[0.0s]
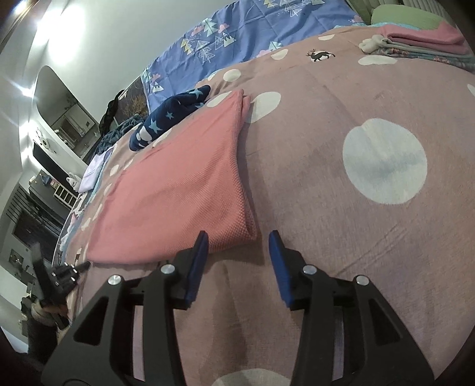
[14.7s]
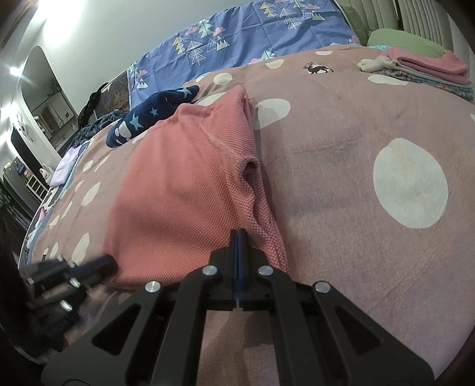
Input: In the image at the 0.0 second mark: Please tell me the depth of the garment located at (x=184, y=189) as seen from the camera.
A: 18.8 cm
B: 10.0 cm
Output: A
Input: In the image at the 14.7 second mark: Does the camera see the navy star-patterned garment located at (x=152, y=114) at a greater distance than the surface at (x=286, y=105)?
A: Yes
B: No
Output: A
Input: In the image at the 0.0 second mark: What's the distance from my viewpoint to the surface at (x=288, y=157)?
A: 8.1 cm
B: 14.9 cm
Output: B
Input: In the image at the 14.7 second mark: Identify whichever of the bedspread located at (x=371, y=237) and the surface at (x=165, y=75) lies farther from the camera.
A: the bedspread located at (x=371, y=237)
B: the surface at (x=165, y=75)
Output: B
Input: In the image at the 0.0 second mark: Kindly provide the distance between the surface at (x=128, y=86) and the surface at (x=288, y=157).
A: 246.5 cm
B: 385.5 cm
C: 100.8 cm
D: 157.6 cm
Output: D
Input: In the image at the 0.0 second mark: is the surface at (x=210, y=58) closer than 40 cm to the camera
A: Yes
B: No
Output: B
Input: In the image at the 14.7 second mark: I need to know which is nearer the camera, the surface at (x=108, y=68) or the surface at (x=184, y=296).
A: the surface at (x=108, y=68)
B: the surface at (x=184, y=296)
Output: B
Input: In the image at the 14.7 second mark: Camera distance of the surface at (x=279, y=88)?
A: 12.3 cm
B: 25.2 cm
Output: B
